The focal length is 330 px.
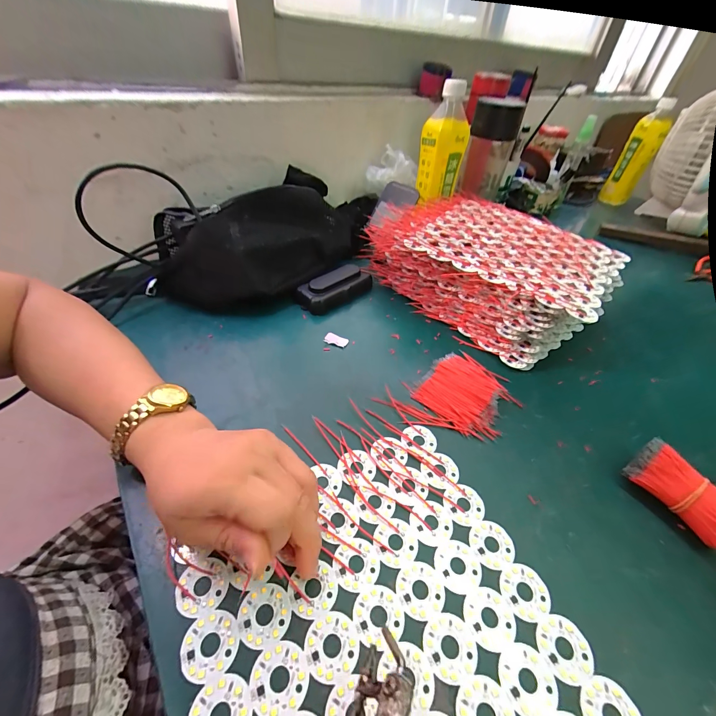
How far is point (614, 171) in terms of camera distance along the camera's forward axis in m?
0.775

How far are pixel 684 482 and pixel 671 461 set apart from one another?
0.015 metres

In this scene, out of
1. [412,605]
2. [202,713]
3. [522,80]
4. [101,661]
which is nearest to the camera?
[202,713]

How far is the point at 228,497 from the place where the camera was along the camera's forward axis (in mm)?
176

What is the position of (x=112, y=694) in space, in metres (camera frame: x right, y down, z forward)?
(-0.164, 0.224, 0.217)

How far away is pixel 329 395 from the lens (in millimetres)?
319

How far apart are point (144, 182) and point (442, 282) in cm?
40.7

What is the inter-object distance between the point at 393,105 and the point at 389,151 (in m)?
0.106

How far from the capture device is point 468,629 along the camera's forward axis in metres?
0.197

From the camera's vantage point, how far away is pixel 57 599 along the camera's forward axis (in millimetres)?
256

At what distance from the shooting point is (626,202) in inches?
30.78

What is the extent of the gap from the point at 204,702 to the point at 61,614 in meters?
0.161

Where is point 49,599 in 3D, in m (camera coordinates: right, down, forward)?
(-0.241, 0.189, 0.254)

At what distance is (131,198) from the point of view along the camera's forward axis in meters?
0.434

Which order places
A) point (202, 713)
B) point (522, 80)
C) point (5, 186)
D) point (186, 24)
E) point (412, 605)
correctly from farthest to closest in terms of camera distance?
point (522, 80), point (186, 24), point (5, 186), point (412, 605), point (202, 713)

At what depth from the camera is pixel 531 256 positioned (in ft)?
1.283

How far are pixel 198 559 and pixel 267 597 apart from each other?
0.053 m

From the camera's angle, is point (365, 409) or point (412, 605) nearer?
point (412, 605)

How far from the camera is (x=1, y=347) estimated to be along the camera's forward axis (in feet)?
0.876

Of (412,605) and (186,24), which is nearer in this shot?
(412,605)

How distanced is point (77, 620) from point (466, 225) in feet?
1.797

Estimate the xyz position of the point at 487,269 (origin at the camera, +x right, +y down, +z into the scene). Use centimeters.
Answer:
(14.2, -9.7, 35.7)

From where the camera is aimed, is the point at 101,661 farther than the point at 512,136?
No
